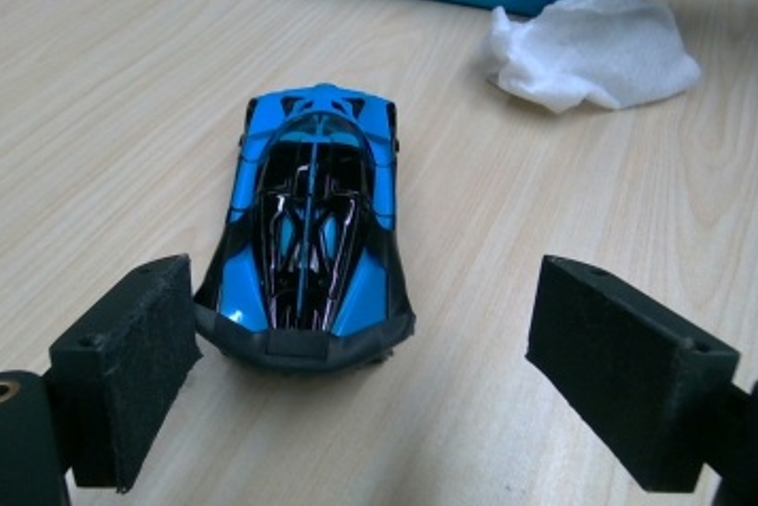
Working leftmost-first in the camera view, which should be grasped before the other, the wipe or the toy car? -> the toy car
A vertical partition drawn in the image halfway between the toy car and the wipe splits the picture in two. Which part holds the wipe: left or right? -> right
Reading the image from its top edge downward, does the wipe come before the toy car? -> yes
